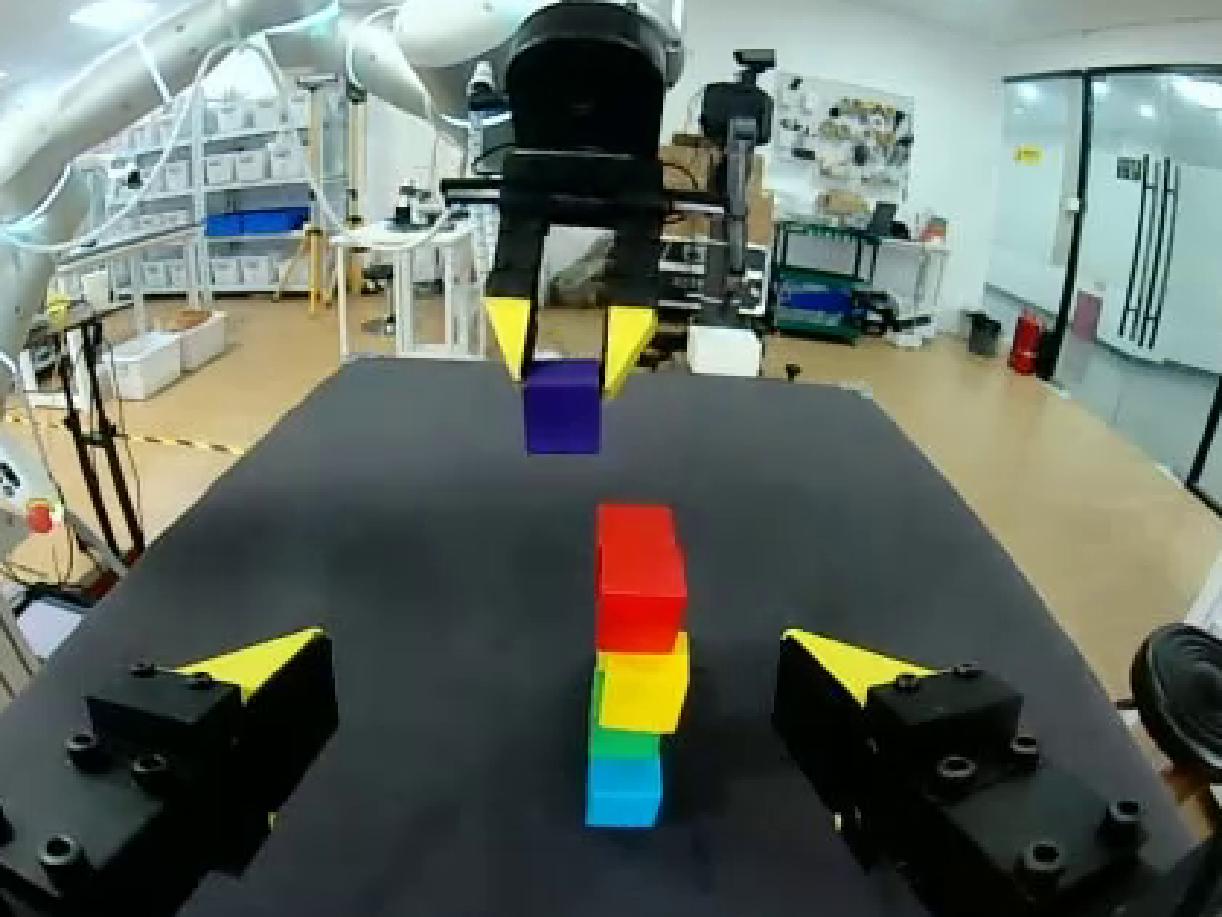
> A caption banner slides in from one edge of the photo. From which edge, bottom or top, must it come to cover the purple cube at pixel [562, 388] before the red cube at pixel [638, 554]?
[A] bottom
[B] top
[B]
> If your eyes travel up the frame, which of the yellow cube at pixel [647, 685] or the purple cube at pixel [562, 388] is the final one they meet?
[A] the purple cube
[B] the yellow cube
[A]
